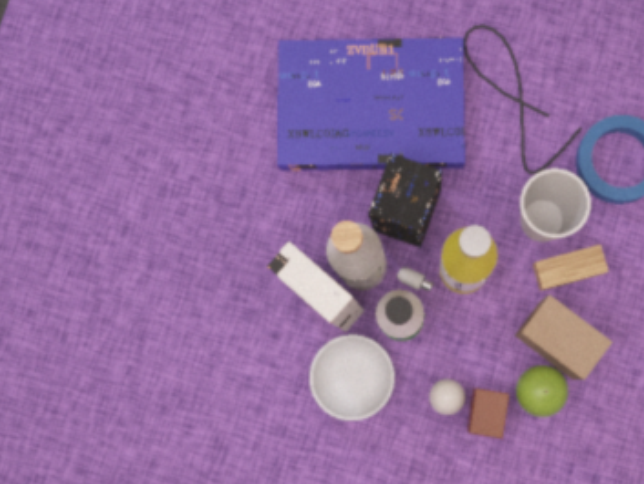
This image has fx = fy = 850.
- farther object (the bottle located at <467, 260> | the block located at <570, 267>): The block.
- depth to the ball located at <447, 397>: 98.6 cm.
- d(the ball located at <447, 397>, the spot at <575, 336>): 16.4 cm.
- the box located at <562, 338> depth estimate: 94.7 cm.
